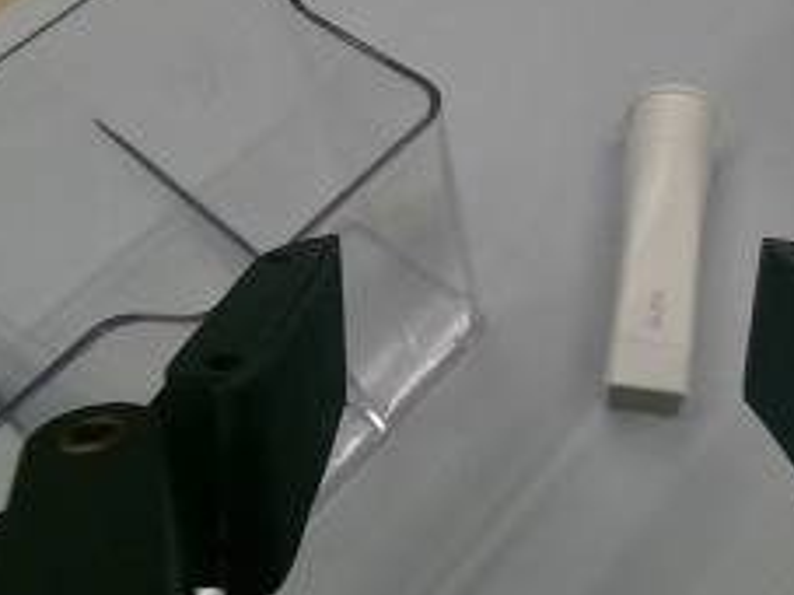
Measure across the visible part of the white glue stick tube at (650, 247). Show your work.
True span ≈ 1.8 cm
Endpoints: (624, 245), (697, 252)
Span in pixels = √((697 - 624)² + (252 - 245)²) = 73 px
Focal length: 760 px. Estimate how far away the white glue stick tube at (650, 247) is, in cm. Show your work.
Depth = focal length · true span / span in pixels = 760 · 1.8 / 73 = 18.7 cm
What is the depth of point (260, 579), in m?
0.076
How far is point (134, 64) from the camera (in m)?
0.148
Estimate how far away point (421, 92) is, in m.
0.138
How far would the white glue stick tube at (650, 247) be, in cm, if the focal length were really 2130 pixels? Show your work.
Depth = focal length · true span / span in pixels = 2130 · 1.8 / 73 = 52.5 cm
